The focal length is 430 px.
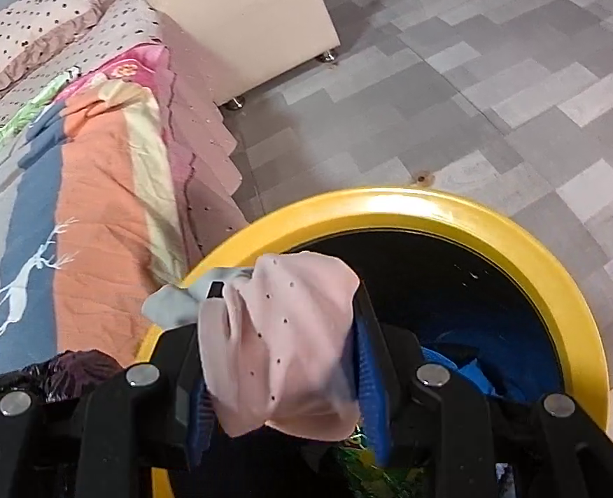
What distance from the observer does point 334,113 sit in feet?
3.901

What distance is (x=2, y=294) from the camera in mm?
440

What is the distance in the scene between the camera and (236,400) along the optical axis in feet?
0.306

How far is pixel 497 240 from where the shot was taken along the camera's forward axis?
0.224 meters

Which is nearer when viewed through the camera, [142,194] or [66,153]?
[142,194]

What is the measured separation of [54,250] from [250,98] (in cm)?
109.2

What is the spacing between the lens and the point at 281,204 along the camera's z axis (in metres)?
1.075

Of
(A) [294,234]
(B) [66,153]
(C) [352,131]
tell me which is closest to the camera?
(A) [294,234]

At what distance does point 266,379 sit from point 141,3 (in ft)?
4.234

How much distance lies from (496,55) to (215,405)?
127.2cm

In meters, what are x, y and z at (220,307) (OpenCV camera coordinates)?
(-0.020, 0.014, 0.101)

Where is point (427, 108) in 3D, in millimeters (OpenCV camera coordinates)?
(324, -363, 1059)

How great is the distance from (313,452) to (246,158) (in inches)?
38.82

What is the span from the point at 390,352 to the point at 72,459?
0.072 metres

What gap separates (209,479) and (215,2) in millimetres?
1204

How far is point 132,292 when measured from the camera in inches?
14.19

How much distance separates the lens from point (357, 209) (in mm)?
274

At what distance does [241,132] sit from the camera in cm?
130.3

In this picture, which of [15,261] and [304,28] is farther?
[304,28]

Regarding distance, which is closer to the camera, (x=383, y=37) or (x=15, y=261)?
(x=15, y=261)

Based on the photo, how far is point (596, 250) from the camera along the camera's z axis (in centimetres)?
69.5

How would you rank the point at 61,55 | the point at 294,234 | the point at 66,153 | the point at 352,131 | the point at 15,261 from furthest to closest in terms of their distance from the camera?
the point at 61,55, the point at 352,131, the point at 66,153, the point at 15,261, the point at 294,234

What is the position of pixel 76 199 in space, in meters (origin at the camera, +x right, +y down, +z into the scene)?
(-0.275, -0.052, 0.462)
